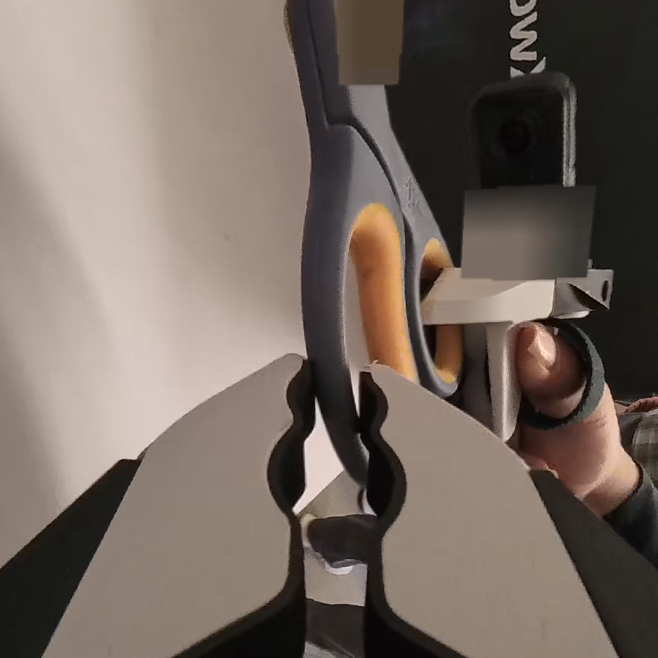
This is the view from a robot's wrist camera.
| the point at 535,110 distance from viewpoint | 267 millimetres. |
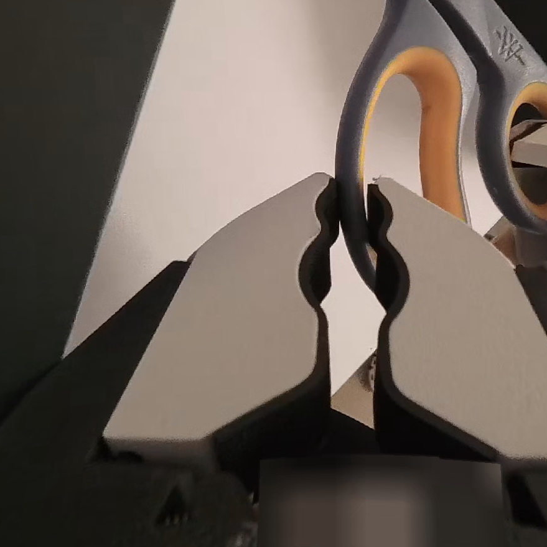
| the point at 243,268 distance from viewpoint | 95 millimetres. |
